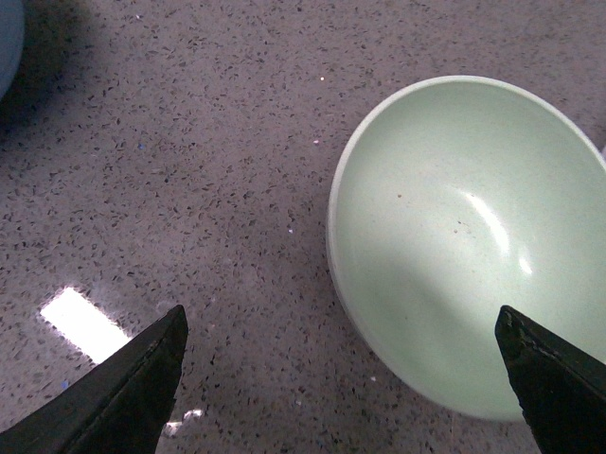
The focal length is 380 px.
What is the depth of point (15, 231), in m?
0.164
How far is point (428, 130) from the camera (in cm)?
17.5
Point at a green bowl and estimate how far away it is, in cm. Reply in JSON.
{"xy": [463, 240], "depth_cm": 20.1}
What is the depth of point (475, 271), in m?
0.199
